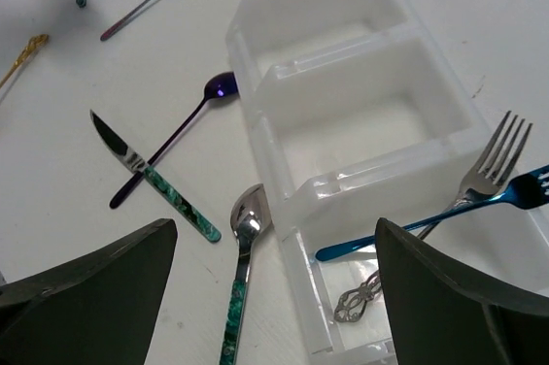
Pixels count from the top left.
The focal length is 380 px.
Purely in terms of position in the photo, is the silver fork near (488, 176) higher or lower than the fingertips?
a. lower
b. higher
b
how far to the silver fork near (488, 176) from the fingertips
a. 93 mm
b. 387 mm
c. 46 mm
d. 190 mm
d
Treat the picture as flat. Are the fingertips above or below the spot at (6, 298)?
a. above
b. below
a
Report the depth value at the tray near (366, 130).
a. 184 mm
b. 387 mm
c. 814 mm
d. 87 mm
b
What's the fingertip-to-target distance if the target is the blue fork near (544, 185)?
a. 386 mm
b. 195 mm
b
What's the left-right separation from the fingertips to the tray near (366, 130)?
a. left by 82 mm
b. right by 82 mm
b
